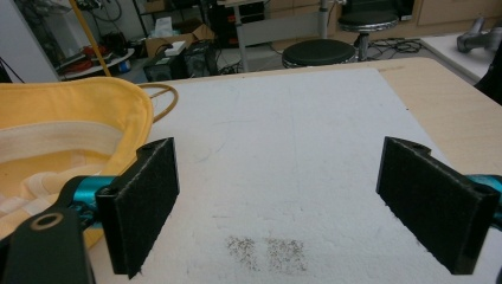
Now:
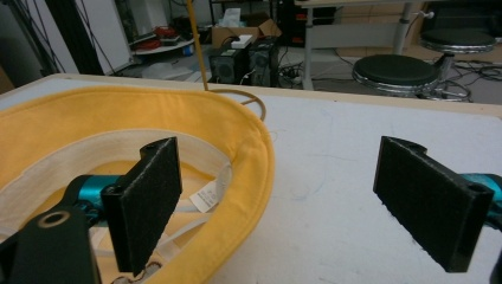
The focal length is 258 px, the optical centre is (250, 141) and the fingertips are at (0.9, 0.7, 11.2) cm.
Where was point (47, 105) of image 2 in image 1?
out of view
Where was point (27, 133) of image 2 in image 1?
out of view
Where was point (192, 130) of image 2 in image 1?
[87, 116]
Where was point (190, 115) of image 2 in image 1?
[83, 102]
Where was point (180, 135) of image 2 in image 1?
[76, 123]
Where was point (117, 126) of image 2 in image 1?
[3, 124]
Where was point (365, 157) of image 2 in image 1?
[263, 117]
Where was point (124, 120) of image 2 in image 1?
[11, 117]
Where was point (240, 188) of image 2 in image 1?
[121, 149]
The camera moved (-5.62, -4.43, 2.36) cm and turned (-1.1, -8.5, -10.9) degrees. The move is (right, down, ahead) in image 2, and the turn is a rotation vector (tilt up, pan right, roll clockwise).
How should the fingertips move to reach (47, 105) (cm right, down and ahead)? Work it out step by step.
Match in image 1: out of view, so can't triangulate
Estimated depth: about 21.1 cm
Right of the camera: about -16.8 cm
Down from the camera: about -3.0 cm
From the fingertips = (right, down, depth) - fingertips = (-16.8, -3.0, 21.1) - (0.9, 0.7, 11.2) = (-17.7, -3.7, 9.9) cm
Between the fingers? no
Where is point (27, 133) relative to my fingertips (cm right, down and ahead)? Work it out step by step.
Match in image 1: out of view, so can't triangulate
Estimated depth: about 20.4 cm
Right of the camera: about -17.8 cm
Down from the camera: about -0.7 cm
From the fingertips = (right, down, depth) - fingertips = (-17.8, -0.7, 20.4) - (0.9, 0.7, 11.2) = (-18.7, -1.4, 9.2) cm
Between the fingers? no
